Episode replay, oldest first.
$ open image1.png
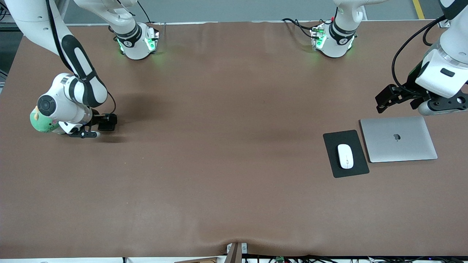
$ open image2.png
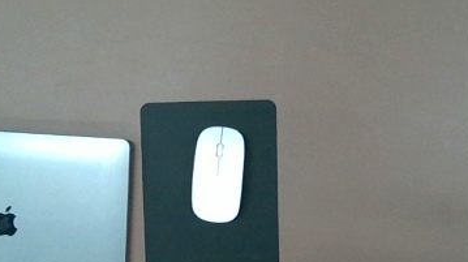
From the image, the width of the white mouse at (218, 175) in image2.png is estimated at 6 cm.
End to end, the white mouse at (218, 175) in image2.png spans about 11 cm.
